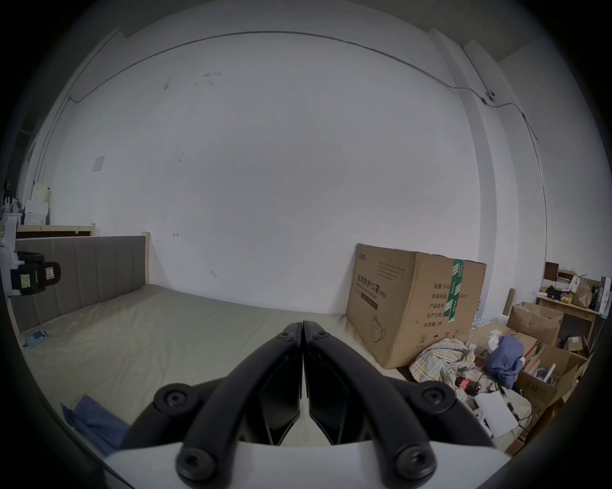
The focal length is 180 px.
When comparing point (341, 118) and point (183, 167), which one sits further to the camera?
point (341, 118)

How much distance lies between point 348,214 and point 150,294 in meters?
1.437

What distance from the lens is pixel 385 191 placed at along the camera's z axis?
46.34 inches

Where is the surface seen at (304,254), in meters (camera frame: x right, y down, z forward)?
(-0.008, 0.061, 1.157)

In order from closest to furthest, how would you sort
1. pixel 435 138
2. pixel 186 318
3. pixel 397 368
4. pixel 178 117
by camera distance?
pixel 397 368, pixel 186 318, pixel 178 117, pixel 435 138

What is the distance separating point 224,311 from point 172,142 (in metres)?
1.331

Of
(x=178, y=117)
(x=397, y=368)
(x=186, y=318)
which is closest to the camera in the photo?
(x=397, y=368)

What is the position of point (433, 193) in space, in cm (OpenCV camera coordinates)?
(104.5, -42.5, 120.5)

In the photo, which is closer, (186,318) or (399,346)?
(399,346)

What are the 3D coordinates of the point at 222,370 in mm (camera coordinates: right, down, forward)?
(-286, 430, 479)

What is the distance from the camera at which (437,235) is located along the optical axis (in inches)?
48.30

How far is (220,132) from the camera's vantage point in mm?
1057

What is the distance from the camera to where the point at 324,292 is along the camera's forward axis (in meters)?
1.182

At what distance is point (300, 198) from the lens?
1136 mm

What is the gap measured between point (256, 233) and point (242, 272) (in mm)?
270

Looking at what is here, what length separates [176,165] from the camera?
1037 mm

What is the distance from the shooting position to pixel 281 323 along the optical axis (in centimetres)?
93.7

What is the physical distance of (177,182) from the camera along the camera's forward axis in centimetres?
104.7

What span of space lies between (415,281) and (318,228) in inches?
27.76

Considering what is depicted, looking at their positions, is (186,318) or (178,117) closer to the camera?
(186,318)

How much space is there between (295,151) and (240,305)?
3.568ft

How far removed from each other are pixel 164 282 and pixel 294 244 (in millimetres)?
1027

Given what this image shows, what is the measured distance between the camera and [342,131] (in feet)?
3.718
